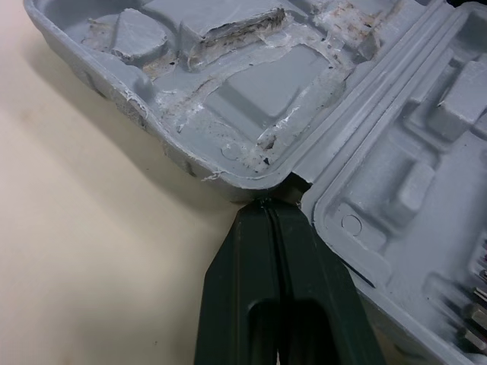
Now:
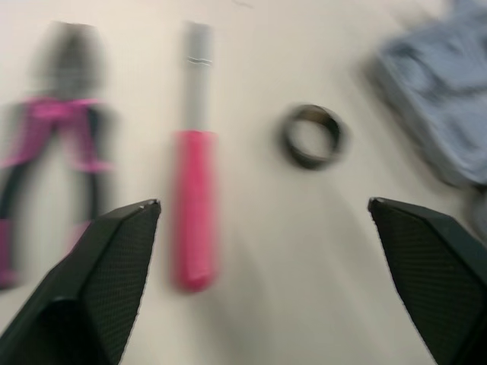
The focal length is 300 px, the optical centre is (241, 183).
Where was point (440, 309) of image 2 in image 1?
on the gripper
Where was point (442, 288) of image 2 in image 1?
on the gripper
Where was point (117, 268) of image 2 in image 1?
on the gripper
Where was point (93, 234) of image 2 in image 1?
on the gripper
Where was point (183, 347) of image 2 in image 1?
out of view
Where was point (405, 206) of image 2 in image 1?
on the gripper
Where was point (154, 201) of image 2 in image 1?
on the gripper
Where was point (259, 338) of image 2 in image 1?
out of view
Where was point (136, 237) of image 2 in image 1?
on the gripper
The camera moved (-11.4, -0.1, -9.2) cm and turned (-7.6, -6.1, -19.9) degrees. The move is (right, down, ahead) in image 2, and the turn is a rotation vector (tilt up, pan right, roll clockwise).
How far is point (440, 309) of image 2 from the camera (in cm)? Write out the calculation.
In image 1: it moves with the camera, so can't triangulate
Depth ≈ 6.7 cm
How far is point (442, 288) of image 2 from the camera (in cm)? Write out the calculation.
In image 1: it moves with the camera, so can't triangulate
Depth ≈ 6.6 cm
